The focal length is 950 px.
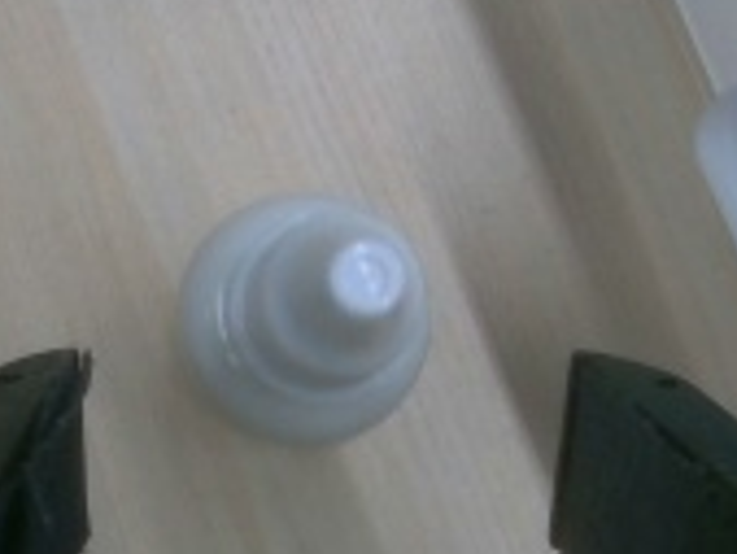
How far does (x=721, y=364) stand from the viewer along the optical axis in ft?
0.582

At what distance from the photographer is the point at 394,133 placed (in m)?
0.169

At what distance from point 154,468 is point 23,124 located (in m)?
0.062

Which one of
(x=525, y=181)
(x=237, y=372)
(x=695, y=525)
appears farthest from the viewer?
(x=525, y=181)

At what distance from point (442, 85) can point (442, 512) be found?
2.91 inches

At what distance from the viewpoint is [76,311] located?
15.3 centimetres

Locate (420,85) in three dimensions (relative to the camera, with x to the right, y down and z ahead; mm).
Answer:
(8, -33, 171)

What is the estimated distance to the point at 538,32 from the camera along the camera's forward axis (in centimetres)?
17.7

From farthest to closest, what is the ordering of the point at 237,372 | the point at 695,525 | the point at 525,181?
the point at 525,181 > the point at 237,372 > the point at 695,525

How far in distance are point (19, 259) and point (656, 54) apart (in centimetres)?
11.8

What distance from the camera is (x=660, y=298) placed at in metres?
0.176

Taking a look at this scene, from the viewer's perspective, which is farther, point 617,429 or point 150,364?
point 150,364

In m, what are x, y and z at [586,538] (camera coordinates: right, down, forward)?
(0.023, 0.028, 0.103)

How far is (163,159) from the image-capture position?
15.9cm

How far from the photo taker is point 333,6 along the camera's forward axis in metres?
0.169

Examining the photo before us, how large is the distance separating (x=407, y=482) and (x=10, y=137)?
8.9cm

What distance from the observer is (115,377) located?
0.503ft

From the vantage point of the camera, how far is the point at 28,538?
73 millimetres

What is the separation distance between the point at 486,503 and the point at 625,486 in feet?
0.243

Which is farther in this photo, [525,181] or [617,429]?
[525,181]

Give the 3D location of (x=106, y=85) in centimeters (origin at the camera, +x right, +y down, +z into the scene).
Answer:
(-4.4, -3.2, 15.9)

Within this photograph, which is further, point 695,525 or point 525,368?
point 525,368
